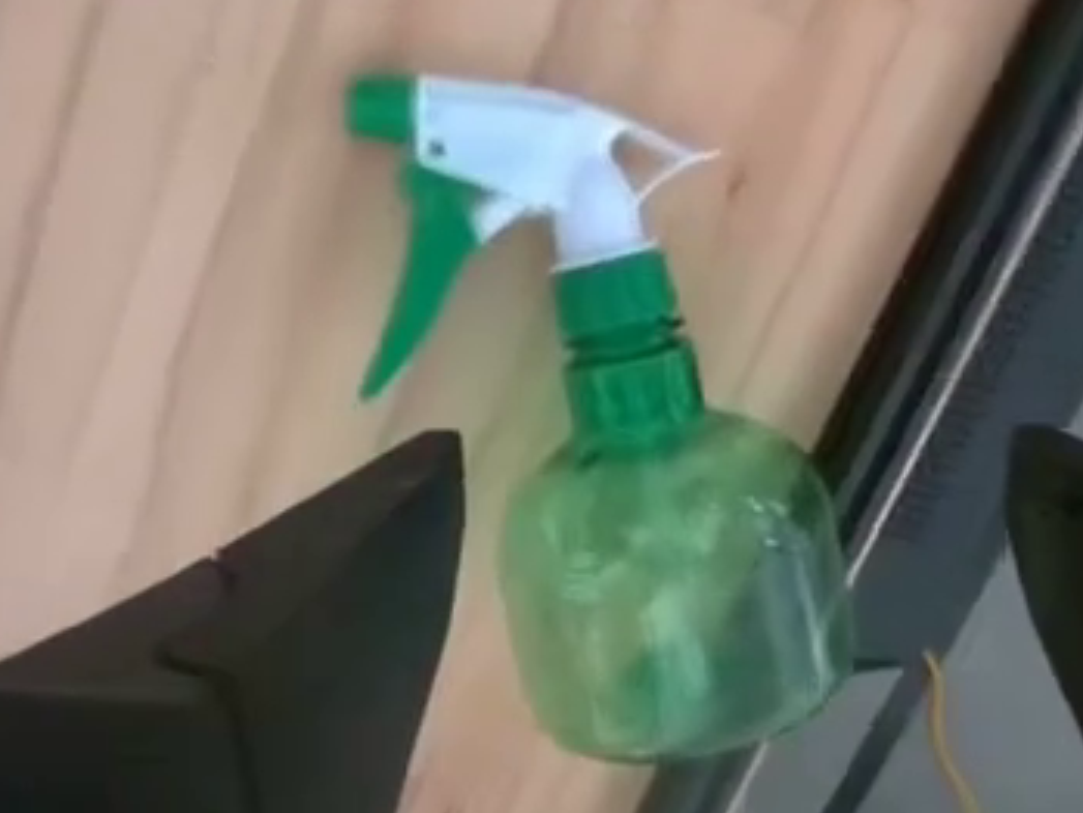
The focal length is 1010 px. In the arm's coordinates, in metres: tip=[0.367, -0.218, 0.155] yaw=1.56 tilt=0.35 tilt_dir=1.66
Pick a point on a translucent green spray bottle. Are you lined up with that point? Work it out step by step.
Translucent green spray bottle: pixel (671, 550)
Where the gripper would land: (479, 190)
Offset right in the image ≈ 0.030 m
Offset up in the image ≈ -0.076 m
Image right, in the arm's axes = (cos(yaw), sin(yaw)) = (cos(1.56), sin(1.56)) = (0.011, 1.000)
Image up, in the arm's axes = (-sin(yaw), cos(yaw)) = (-1.000, 0.011)
Move = offset right × image right + offset up × image up = 0.030 × (0.011, 1.000) + (-0.076) × (-1.000, 0.011) = (0.076, 0.029) m
Goal = tip + move = (0.367, -0.218) + (0.076, 0.029) = (0.443, -0.189) m
Length of the move = √(0.076² + 0.029²) = 0.081 m
Lined up (within 0.02 m)? 0.081 ≥ 0.02, so no
